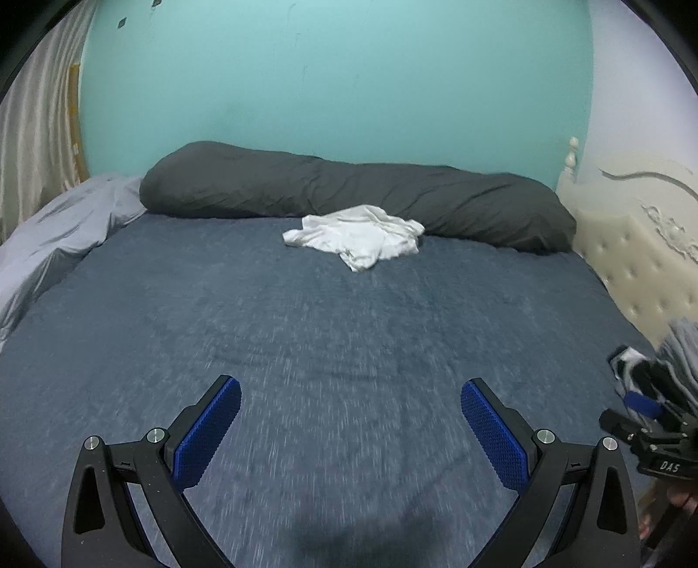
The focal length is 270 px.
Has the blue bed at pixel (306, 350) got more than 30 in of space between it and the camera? no
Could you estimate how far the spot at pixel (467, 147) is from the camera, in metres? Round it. That's 0.99 m.
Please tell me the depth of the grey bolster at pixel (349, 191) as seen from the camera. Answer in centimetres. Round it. Looks like 86 cm.
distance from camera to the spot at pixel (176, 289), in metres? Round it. That's 0.55 m.
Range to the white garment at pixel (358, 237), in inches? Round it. Approximately 30 in.
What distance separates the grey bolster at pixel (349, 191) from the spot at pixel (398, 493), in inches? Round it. Somewhere around 33 in.
